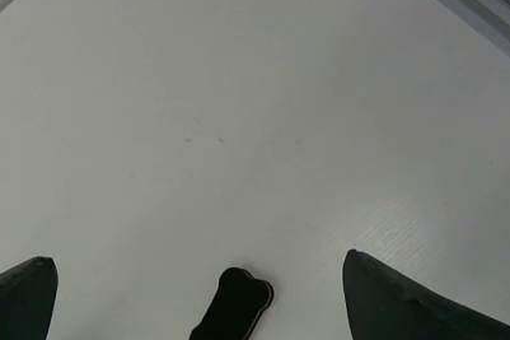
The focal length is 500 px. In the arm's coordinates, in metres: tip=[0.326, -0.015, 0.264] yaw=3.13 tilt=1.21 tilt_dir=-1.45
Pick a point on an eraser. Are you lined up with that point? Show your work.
Eraser: pixel (230, 316)
Where the gripper would land, going straight down: (315, 324)
Error right in the picture ≈ -0.059 m
Error up in the picture ≈ 0.006 m
Picture right, in the arm's axes = (cos(yaw), sin(yaw)) = (cos(3.13), sin(3.13)) = (-1.000, 0.012)
Picture up, in the arm's axes = (-sin(yaw), cos(yaw)) = (-0.012, -1.000)
Move = error right * picture right + error up * picture up = -0.059 * (-1.000, 0.012) + 0.006 * (-0.012, -1.000) = (0.059, -0.007) m
New position = tip + move = (0.326, -0.015) + (0.059, -0.007) = (0.385, -0.022) m
Length of the move = sqrt(0.059^2 + (-0.007)^2) = 0.059 m
Lined up (within 0.02 m)? 0.059 >= 0.02, so no
